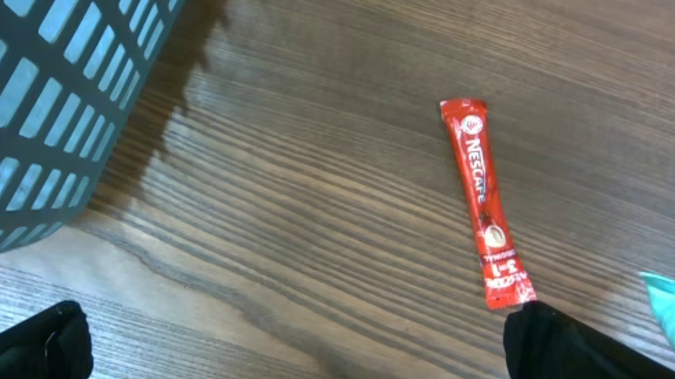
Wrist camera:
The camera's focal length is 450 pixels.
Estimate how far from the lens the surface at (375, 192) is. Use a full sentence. From the viewpoint of this photo, the surface at (375, 192) is 330 mm away.
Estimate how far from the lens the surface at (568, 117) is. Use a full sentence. From the viewpoint of this photo, the surface at (568, 117) is 355 mm away.
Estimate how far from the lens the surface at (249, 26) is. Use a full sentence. From the viewpoint of this photo, the surface at (249, 26) is 329 mm away.
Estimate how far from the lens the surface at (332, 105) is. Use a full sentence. From the viewpoint of this photo, the surface at (332, 105) is 332 mm away.
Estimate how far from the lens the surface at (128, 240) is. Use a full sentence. From the viewpoint of this photo, the surface at (128, 240) is 305 mm away.
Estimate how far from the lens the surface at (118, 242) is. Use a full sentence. From the viewpoint of this photo, the surface at (118, 242) is 304 mm away.
